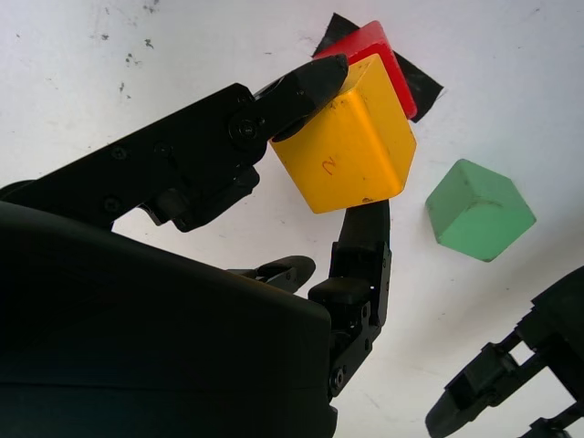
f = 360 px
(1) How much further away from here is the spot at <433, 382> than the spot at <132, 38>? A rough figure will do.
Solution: 0.24 m, approximately.
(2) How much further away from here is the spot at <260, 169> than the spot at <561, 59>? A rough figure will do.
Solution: 0.08 m, approximately.
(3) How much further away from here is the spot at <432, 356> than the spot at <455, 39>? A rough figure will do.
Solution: 0.22 m, approximately.
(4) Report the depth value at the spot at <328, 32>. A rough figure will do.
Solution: Somewhere near 0.22 m.
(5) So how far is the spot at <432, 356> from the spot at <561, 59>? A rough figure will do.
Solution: The distance is about 0.34 m.
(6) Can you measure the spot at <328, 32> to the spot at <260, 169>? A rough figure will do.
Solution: The distance is about 0.11 m.
